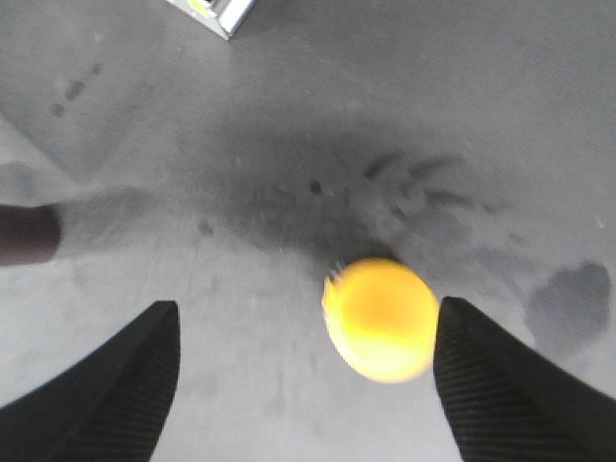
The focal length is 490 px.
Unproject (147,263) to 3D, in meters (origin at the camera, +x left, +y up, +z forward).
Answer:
(0.083, -0.017, 0.254)

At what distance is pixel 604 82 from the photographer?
25.0 centimetres

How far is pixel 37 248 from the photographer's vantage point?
0.786 feet

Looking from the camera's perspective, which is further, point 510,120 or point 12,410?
point 510,120

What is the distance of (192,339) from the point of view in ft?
0.825

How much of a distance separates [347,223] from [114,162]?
4.99 inches

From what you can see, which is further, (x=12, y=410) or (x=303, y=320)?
(x=303, y=320)

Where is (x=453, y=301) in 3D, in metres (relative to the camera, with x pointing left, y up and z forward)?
(-0.034, -0.017, 0.116)

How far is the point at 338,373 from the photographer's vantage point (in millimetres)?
248

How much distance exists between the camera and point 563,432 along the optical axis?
0.224ft

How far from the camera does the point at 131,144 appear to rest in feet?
0.844

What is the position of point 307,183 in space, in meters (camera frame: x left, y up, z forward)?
(0.000, 0.025, 0.253)

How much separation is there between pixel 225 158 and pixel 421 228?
0.108 m

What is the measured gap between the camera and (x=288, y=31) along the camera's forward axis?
257 millimetres

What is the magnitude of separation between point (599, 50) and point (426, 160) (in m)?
0.106

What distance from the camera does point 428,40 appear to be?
254 millimetres

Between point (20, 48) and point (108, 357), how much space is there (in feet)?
0.797

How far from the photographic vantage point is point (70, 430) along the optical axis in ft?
0.225

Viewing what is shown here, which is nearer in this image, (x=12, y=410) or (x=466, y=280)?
(x=12, y=410)

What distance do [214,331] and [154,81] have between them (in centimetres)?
13.6

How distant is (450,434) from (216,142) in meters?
0.189
